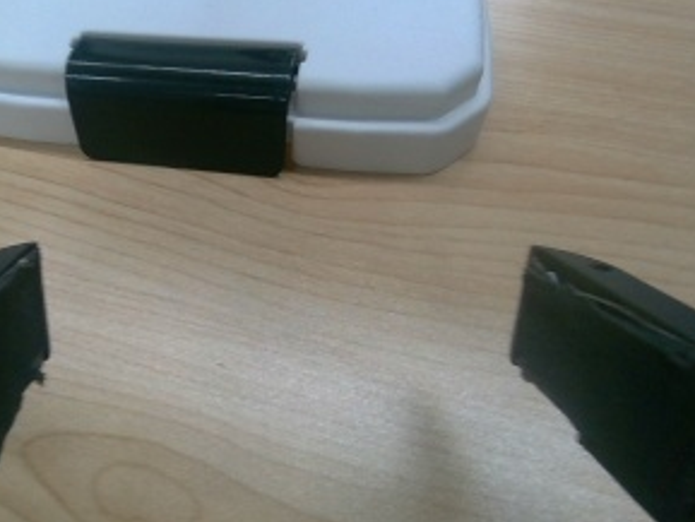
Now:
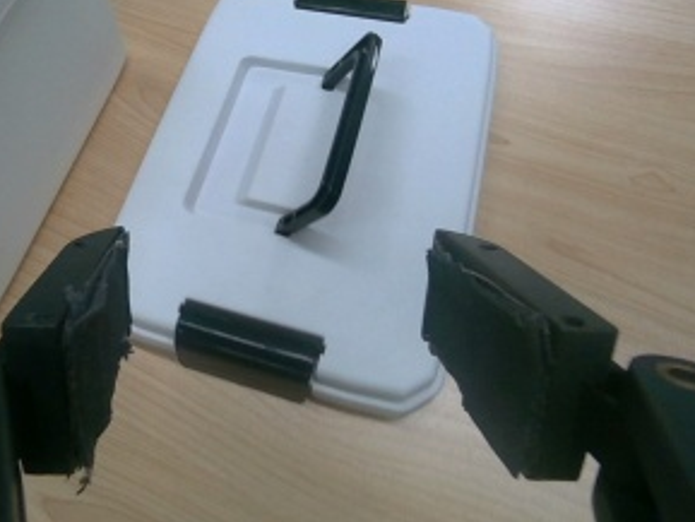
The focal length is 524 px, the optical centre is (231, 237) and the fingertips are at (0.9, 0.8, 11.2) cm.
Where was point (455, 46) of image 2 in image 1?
out of view
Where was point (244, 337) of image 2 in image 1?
[177, 66]
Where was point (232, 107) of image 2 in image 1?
out of view
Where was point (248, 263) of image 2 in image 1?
out of view
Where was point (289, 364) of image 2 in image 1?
[254, 88]
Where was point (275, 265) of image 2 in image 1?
out of view
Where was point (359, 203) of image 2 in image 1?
out of view
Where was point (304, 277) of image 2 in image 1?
out of view
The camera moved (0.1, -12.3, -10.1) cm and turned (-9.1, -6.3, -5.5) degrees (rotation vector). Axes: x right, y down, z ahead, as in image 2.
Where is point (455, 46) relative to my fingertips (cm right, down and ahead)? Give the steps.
Match in image 1: out of view, so can't triangulate
Depth ≈ 29.8 cm
Right of the camera ≈ 12.9 cm
Down from the camera ≈ -10.9 cm
Offset = (right, down, depth) - fingertips = (12.9, -10.9, 29.8) - (0.9, 0.8, 11.2) = (12.0, -11.7, 18.6) cm
Between the fingers? no
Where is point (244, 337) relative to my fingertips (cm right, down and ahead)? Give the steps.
Match in image 1: (177, 66)
Lens distortion: small
Corrected for the turn = (177, 66) rotated by (9.1, 6.3, 5.5) degrees = (255, -33)
Disparity in y = -33 - 337 = -370 px
Pixels from centre = -33 - 237 = -270 px
Depth = (focal length × move down - pixels from centre × move ahead) / disparity = (524 × (-12.3) - (-270) × (-10.1)) / (-370) = (-6445.2 - 2727) / (-370) = -9172.2 / (-370) = 24.8 cm
Right of the camera = (x - centre x) × depth / focal length = (244 - 231) × 24.8 / 524 = 0.6 cm
Down from the camera = (y - centre y) × depth / focal length = (337 - 237) × 24.8 / 524 = 4.7 cm
Offset = (right, down, depth) - fingertips = (0.6, 4.7, 24.8) - (0.9, 0.8, 11.2) = (-0.3, 3.9, 13.6) cm
Between the fingers? no
